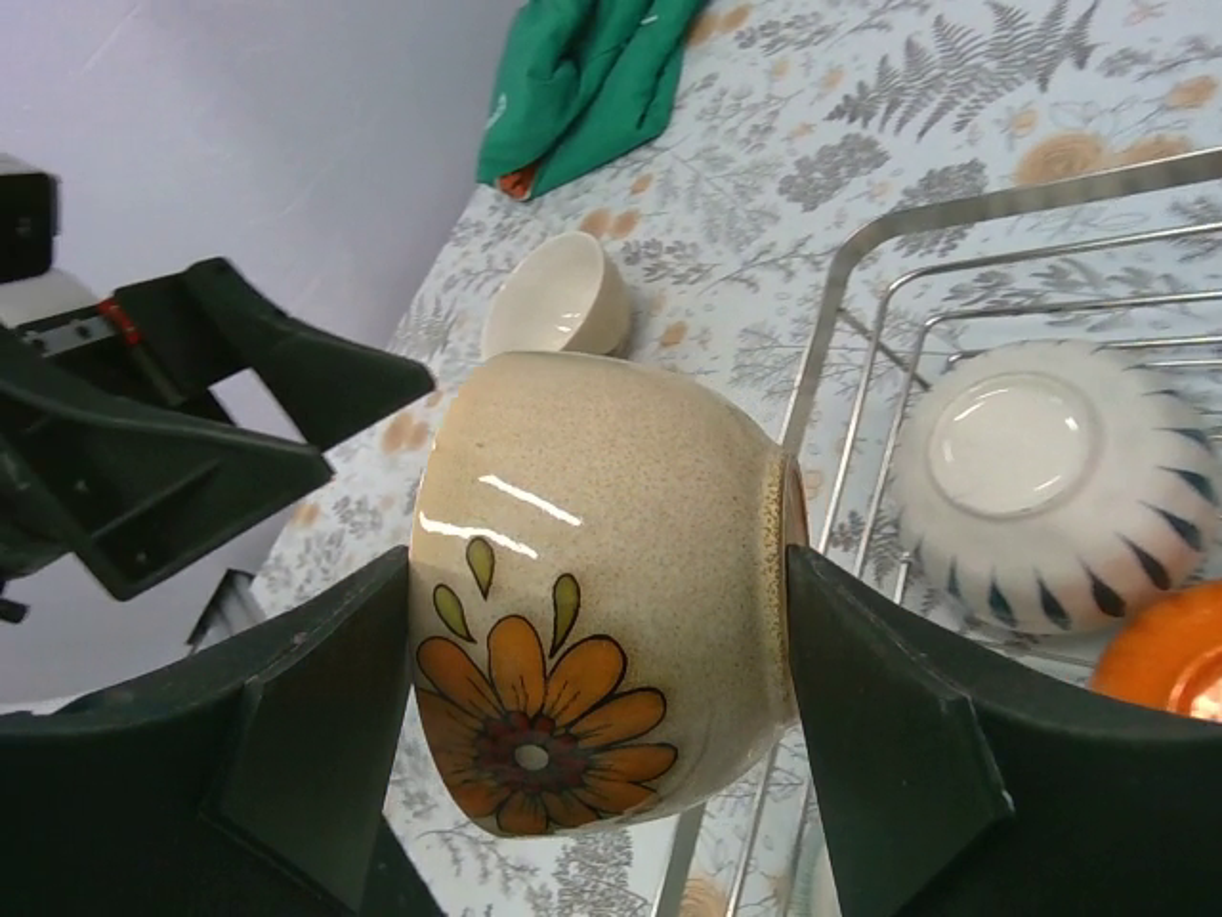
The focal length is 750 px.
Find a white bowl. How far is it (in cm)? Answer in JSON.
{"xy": [1054, 472], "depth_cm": 24.4}
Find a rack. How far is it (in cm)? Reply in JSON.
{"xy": [1152, 323], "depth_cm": 31.8}
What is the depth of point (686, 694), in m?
0.130
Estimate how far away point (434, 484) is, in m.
0.138
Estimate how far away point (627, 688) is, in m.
0.128
